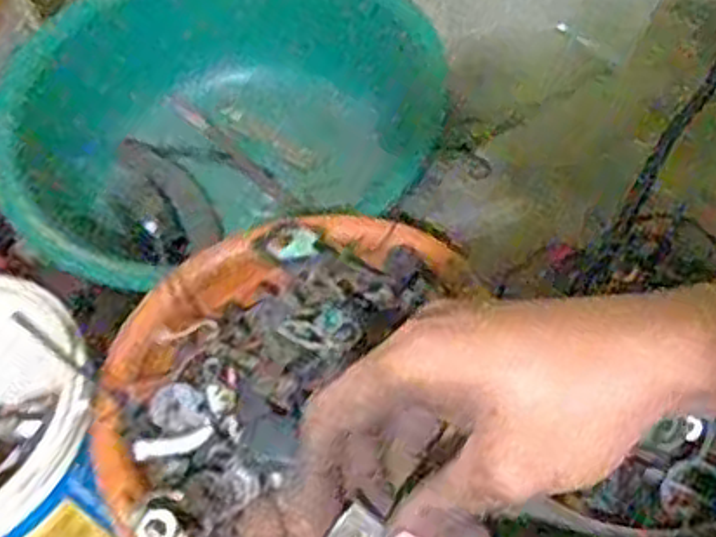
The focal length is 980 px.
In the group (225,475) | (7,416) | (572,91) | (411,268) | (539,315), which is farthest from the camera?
(572,91)

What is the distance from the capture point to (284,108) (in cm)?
94.2

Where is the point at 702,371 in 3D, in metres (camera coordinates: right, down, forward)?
(0.116, 0.035, 0.320)

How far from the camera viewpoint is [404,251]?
66.6 centimetres

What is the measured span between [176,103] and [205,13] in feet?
0.285

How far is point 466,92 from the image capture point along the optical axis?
917mm

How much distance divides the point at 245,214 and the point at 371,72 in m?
0.175

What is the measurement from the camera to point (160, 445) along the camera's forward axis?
0.619 m

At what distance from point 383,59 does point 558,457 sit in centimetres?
63.5

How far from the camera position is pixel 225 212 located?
0.902 meters

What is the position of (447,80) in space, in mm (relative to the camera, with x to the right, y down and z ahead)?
(85, -178, 917)

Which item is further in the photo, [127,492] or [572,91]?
[572,91]

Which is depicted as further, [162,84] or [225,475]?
[162,84]

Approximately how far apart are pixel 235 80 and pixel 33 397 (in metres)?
0.325

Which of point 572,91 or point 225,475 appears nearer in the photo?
point 225,475

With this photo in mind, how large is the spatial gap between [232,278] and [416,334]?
351 millimetres

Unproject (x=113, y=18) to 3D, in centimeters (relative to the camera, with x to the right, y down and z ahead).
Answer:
(-21.0, -22.1, 89.1)

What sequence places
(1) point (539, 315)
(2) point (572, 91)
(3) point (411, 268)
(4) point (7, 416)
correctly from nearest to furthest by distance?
(1) point (539, 315) < (3) point (411, 268) < (4) point (7, 416) < (2) point (572, 91)

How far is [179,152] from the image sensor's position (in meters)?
0.901

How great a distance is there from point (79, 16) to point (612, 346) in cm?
68.5

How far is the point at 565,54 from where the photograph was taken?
92.6 centimetres

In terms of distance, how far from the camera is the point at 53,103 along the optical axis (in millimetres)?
861

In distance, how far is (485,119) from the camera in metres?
0.921
